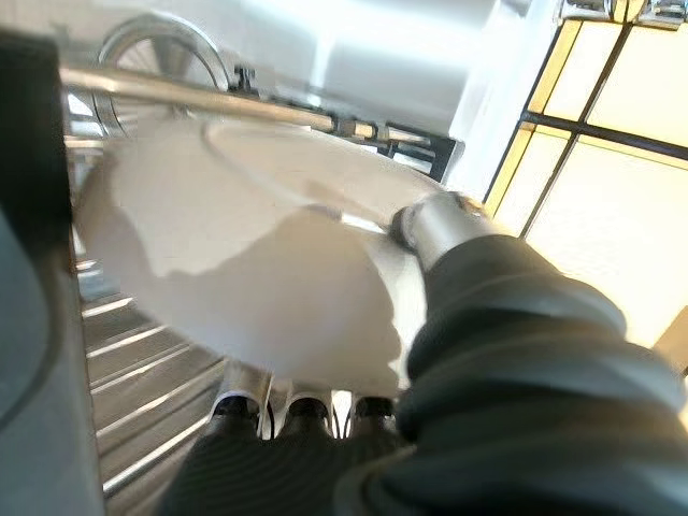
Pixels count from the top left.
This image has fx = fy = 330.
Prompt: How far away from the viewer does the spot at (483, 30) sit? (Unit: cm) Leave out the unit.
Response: 29.8

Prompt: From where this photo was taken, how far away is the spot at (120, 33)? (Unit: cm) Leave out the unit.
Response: 27.5

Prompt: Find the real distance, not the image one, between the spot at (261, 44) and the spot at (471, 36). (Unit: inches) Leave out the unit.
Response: 8.5

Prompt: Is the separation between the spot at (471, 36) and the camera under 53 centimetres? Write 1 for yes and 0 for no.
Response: 1

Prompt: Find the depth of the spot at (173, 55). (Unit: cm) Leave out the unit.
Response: 30.7

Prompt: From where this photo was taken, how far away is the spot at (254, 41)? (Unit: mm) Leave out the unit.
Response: 354

